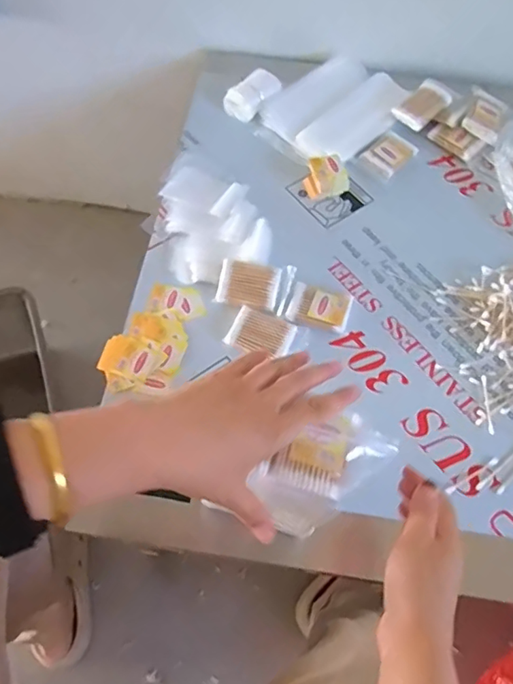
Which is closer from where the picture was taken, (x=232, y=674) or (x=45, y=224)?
(x=232, y=674)

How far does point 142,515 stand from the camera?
0.57 metres

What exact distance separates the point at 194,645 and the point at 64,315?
0.73 m

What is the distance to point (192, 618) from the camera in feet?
3.04

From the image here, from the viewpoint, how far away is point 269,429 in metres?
0.38

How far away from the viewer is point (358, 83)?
840 millimetres

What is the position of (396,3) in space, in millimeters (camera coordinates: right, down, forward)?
(334, -809, 1296)

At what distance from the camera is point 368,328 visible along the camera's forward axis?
2.226ft

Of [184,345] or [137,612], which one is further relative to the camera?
[137,612]

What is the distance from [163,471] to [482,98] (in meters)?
0.75

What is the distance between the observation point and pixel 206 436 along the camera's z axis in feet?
1.15

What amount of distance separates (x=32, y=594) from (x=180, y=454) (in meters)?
0.45

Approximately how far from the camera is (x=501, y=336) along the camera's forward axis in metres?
0.66

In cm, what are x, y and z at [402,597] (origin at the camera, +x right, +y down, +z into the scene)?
(9.7, 17.0, 36.1)

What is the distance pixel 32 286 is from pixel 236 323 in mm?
758

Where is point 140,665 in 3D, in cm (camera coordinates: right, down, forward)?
(-19.1, 53.2, 89.4)

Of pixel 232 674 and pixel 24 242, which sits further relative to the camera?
pixel 24 242

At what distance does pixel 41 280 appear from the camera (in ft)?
4.08

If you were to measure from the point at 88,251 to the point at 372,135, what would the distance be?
2.376 ft

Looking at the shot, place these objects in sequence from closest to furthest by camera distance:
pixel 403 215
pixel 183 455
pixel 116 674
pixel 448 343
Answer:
pixel 183 455 → pixel 448 343 → pixel 403 215 → pixel 116 674

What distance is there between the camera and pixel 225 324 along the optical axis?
0.67m

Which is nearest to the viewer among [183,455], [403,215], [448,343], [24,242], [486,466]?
[183,455]

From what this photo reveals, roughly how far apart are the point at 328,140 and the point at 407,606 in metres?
0.65
